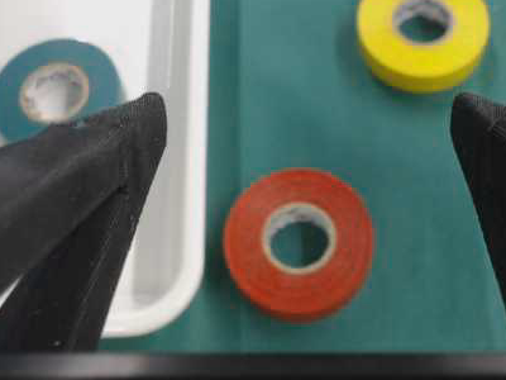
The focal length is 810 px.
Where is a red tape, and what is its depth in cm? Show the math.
Location: (306, 294)
Endpoints: (246, 296), (353, 190)
Span in the image = sqrt((353 - 246)^2 + (296 - 190)^2) = 151 px
Physical span: about 7.5 cm
Distance from the camera = focal length * physical span / span in the image = 810 * 7.5 / 151 = 40.2 cm
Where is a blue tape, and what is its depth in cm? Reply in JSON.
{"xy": [12, 120], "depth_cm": 43.8}
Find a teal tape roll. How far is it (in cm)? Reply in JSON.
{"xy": [62, 80], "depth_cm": 46.1}
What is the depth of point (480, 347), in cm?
38.8
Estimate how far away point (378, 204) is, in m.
0.428
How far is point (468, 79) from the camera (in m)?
0.466
